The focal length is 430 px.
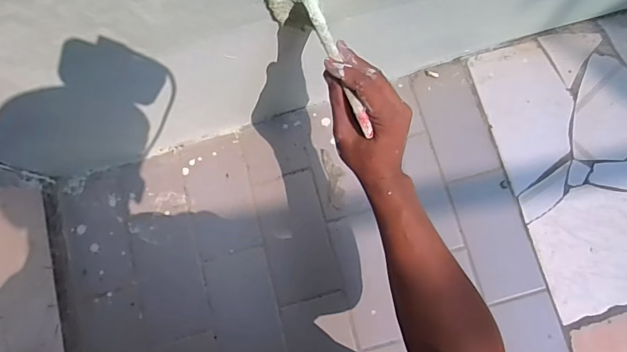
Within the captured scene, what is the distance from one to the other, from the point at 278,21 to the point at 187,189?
1.134ft

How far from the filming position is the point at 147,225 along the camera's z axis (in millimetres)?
722

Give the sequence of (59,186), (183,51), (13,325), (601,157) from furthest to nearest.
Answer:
(59,186) → (601,157) → (13,325) → (183,51)

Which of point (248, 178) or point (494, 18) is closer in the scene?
point (494, 18)

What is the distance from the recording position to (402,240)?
43.7 centimetres

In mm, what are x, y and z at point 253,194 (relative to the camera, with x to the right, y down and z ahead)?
(-93, 31, 714)

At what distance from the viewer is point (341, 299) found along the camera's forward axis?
66.2 cm

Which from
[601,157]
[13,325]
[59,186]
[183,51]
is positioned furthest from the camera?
[59,186]

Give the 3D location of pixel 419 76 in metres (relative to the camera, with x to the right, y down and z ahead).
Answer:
(0.184, -0.169, 0.723)

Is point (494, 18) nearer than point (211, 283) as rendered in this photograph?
Yes

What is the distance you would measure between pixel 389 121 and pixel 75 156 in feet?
1.797

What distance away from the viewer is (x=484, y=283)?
647 millimetres

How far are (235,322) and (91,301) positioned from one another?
0.732ft

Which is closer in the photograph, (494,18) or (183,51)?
(183,51)

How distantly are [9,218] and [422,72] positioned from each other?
653mm

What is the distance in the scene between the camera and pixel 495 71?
0.706 metres

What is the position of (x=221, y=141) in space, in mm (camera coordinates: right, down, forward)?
(-149, -57, 737)

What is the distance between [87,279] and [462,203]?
0.598 metres

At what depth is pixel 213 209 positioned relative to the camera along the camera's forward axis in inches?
28.22

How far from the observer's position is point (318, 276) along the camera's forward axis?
0.673m

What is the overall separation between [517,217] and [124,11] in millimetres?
590

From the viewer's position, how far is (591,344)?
59.3 centimetres

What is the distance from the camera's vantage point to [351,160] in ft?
1.520
